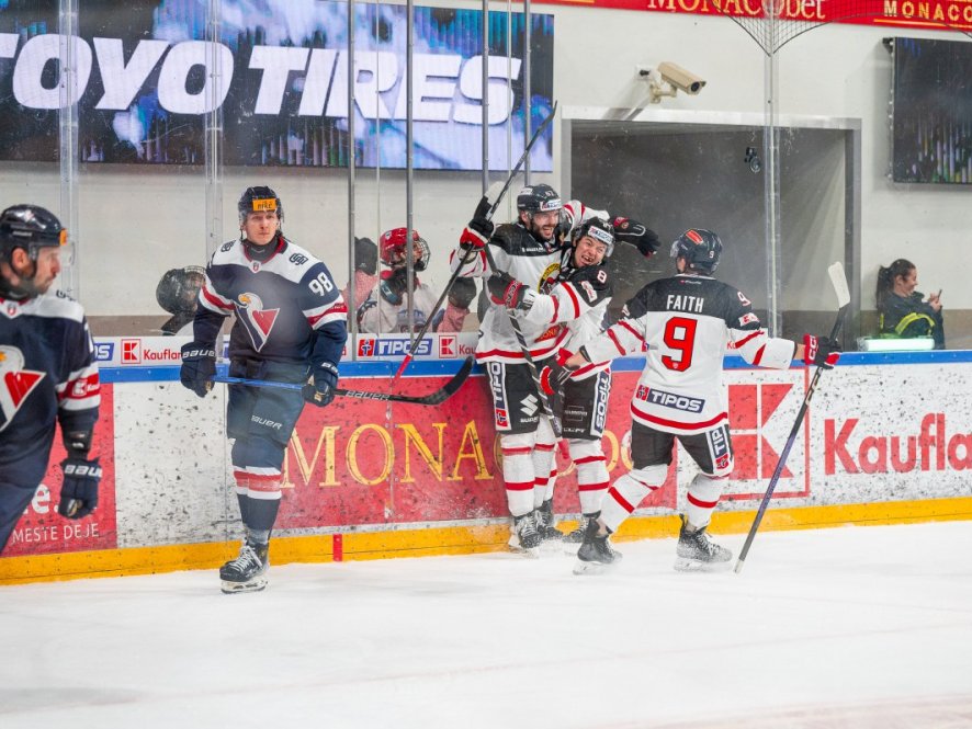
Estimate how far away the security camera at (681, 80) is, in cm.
1485.9
